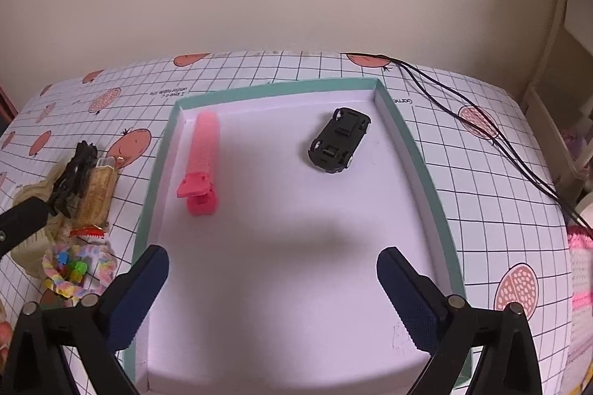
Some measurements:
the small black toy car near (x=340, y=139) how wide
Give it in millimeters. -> ~34 millimeters
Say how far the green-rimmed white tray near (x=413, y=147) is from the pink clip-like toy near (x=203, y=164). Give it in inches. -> ~7.2 inches
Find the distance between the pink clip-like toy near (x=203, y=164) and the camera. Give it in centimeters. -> ~20.9 centimeters
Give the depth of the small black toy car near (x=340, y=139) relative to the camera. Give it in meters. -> ~0.207 meters
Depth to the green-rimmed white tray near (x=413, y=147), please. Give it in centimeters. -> ~19.2 centimeters
